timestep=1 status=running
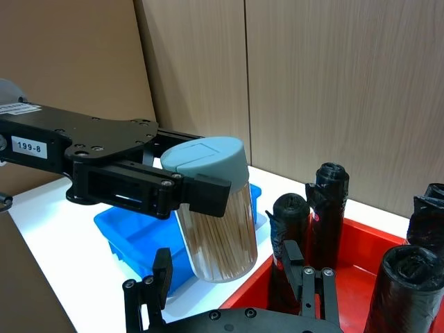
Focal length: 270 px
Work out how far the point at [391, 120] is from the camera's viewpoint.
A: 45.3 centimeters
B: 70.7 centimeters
A
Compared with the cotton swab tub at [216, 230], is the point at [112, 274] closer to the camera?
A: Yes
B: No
B
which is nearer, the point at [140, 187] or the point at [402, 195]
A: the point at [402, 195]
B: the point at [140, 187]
B
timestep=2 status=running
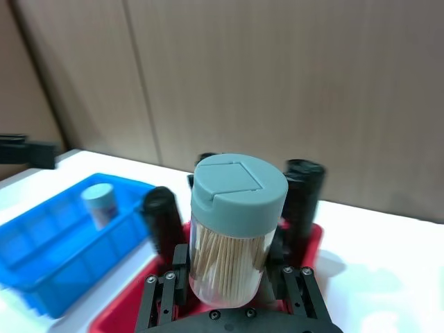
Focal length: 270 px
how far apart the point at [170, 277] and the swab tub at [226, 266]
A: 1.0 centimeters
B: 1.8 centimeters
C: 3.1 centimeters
C
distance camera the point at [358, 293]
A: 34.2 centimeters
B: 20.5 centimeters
A
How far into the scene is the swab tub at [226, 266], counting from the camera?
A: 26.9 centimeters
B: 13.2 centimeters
B
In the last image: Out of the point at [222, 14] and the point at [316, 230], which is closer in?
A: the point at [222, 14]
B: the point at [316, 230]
B
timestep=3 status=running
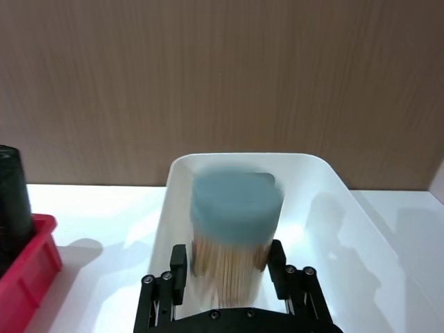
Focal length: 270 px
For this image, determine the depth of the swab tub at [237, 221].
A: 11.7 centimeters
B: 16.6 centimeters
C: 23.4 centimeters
A
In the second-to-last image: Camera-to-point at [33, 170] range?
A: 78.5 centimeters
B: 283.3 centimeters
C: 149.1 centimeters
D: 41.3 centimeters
A
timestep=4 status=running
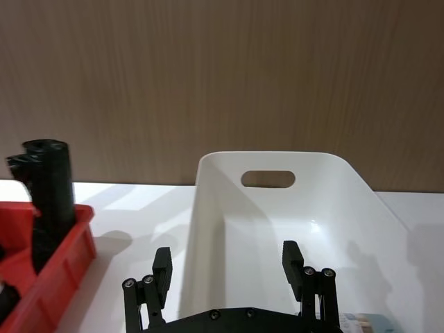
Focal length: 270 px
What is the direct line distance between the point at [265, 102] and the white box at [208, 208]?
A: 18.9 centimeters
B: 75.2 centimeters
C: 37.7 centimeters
A
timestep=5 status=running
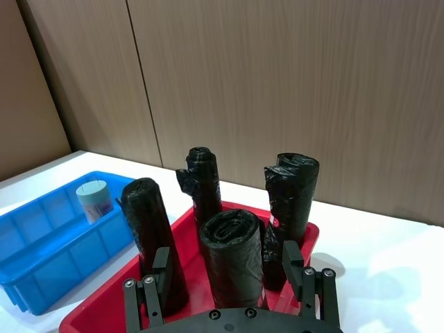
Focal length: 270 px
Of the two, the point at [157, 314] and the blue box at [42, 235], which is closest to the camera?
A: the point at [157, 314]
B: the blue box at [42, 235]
A
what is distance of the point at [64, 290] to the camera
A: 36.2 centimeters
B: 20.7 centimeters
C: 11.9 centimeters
A
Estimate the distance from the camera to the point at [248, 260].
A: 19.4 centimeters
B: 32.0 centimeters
A
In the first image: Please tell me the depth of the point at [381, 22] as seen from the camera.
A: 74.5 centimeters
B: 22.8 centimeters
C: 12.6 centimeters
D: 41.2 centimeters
D
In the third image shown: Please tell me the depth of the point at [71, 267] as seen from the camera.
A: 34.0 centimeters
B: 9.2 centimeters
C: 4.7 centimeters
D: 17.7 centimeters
A
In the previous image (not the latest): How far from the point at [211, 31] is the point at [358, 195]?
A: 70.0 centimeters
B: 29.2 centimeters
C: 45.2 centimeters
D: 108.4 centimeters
B
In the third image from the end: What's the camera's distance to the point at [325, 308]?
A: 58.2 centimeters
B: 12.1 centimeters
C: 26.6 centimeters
B
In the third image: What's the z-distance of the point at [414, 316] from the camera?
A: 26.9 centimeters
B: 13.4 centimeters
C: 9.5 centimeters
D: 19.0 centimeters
D
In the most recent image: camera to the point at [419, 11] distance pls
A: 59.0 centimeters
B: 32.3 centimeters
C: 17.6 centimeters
B
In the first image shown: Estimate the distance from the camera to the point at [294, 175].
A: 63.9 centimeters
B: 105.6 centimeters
A
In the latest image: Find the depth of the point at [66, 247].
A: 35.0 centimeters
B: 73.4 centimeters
A
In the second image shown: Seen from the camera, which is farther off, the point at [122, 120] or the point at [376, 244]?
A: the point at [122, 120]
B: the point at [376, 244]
A
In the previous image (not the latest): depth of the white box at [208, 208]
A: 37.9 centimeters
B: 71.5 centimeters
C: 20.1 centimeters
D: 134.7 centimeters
A
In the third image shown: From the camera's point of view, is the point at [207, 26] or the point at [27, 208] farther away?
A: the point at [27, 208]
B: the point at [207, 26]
B
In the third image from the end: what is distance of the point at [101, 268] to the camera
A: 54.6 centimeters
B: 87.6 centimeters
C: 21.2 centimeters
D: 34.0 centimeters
D
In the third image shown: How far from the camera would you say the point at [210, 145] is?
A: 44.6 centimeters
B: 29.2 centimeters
A
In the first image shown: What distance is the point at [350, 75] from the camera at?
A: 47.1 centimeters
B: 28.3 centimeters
A
